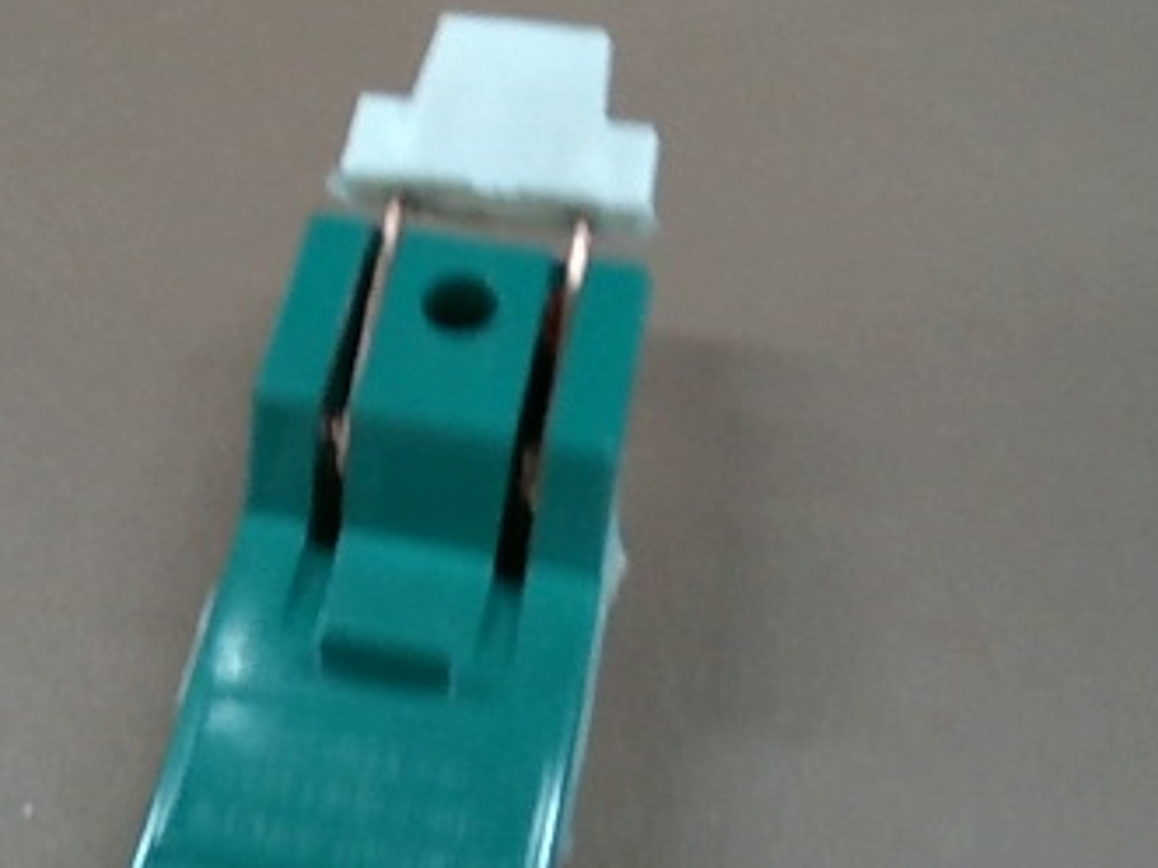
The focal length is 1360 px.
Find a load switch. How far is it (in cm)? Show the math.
Location: (386, 715)
Endpoints: (215, 588), (596, 679)
Apparent size = sqrt((596 - 215)^2 + (679 - 588)^2) = 392 px
True size: about 4.4 cm
Distance from the camera = focal length * true size / apparent size = 1360 * 4.4 / 392 = 15.3 cm
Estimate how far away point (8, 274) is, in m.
0.215
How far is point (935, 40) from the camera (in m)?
0.241
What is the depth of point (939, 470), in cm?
19.8
